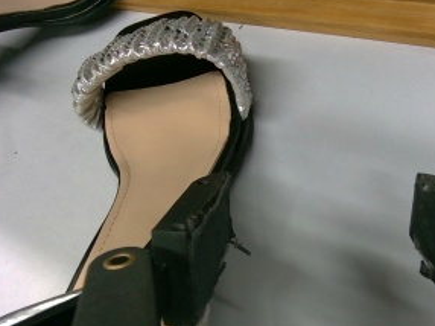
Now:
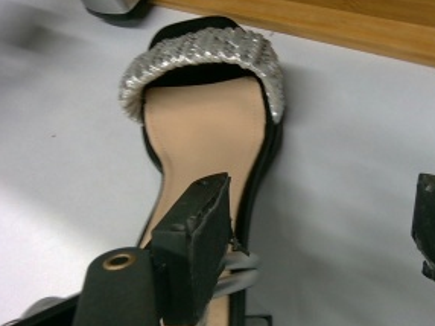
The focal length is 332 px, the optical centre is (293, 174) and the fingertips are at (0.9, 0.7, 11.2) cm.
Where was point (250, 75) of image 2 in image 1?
[213, 69]
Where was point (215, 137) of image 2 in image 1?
[177, 139]
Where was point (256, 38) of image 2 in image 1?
[213, 26]
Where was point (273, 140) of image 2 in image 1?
[240, 138]
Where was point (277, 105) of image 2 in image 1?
[243, 99]
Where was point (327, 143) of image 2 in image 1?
[302, 137]
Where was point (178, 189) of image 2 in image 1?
[135, 197]
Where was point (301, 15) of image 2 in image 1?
[270, 4]
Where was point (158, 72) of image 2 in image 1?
[108, 70]
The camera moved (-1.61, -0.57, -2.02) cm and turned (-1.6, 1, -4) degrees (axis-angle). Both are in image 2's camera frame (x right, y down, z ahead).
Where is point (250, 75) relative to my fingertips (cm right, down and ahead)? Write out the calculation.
In image 1: (213, 69)
Lens distortion: small
With the camera's turn undone = (213, 69) rotated by (1.6, -1, 4) degrees = (214, 53)
Parallax in x = 214 - 250 = -36 px
Pixels from centre = 214 - 293 = -79 px
Depth = (focal length × move right - pixels from centre × move ahead) / parallax = (332 × (-1.61) - (-79) × (-2.02)) / (-36) = (-534.52 - 159.58) / (-36) = -694.1 / (-36) = 19.3 cm
Right of the camera = (x - centre x) × depth / focal length = (250 - 293) × 19.3 / 332 = -2.5 cm
Down from the camera = (y - centre y) × depth / focal length = (75 - 174) × 19.3 / 332 = -5.8 cm
Offset = (right, down, depth) - fingertips = (-2.5, -5.8, 19.3) - (0.9, 0.7, 11.2) = (-3.4, -6.5, 8.1) cm
Would the fingertips close on that exact spot? no
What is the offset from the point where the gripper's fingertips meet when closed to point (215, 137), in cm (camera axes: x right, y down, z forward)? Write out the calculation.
In image 1: (177, 139)
Lens distortion: small
With the camera's turn undone = (177, 139) rotated by (1.6, -1, 4) degrees = (173, 121)
Parallax in x = 173 - 215 = -42 px
Pixels from centre = 173 - 293 = -120 px
Depth = (focal length × move right - pixels from centre × move ahead) / parallax = (332 × (-1.61) - (-120) × (-2.02)) / (-42) = (-534.52 - 242.4) / (-42) = -776.92 / (-42) = 18.5 cm
Right of the camera = (x - centre x) × depth / focal length = (215 - 293) × 18.5 / 332 = -4.3 cm
Down from the camera = (y - centre y) × depth / focal length = (137 - 174) × 18.5 / 332 = -2.1 cm
Offset = (right, down, depth) - fingertips = (-4.3, -2.1, 18.5) - (0.9, 0.7, 11.2) = (-5.2, -2.8, 7.3) cm
Would the fingertips close on that exact spot? no
